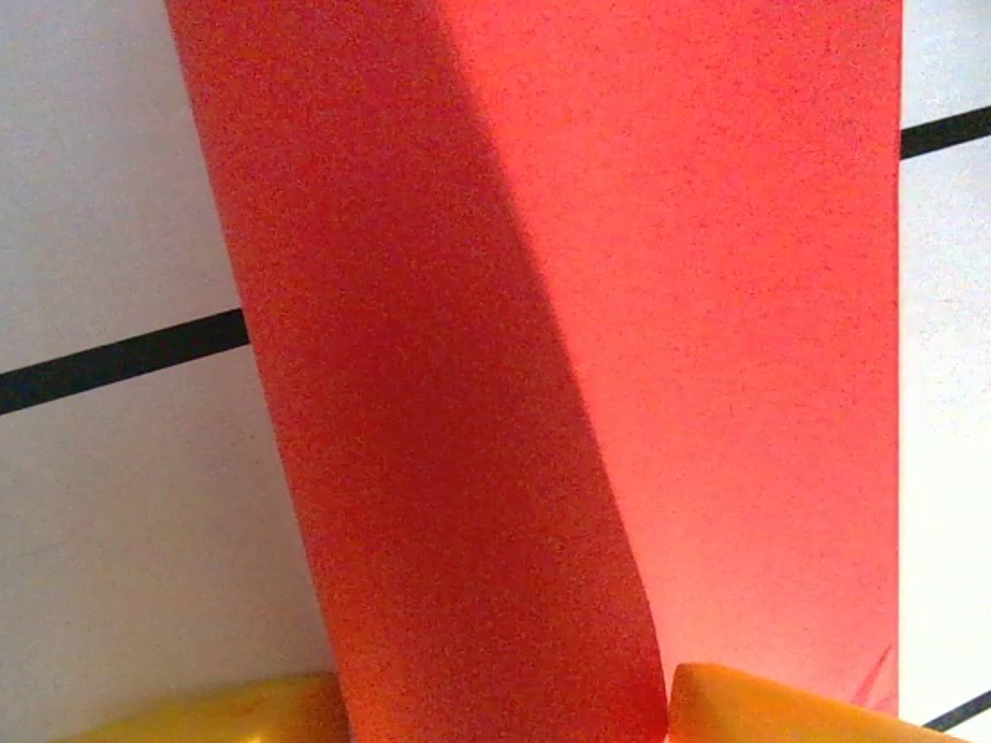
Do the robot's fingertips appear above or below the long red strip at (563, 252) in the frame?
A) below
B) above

A

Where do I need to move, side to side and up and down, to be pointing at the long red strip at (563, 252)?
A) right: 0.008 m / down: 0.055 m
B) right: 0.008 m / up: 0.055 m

B

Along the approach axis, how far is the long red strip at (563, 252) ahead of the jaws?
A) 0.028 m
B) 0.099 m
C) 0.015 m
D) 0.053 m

C

